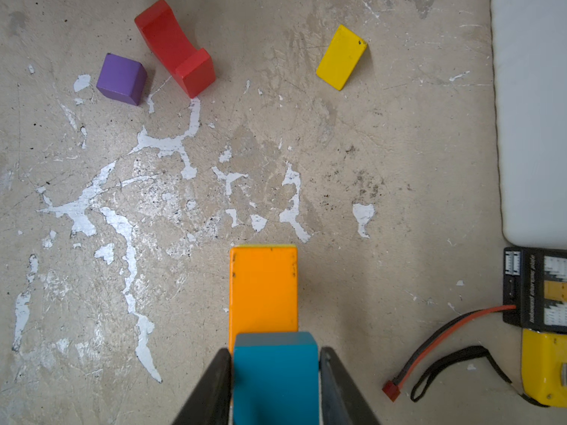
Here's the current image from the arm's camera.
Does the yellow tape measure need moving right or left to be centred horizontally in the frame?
left
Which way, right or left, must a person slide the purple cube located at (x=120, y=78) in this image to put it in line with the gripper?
right
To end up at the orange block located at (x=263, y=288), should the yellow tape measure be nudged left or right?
left
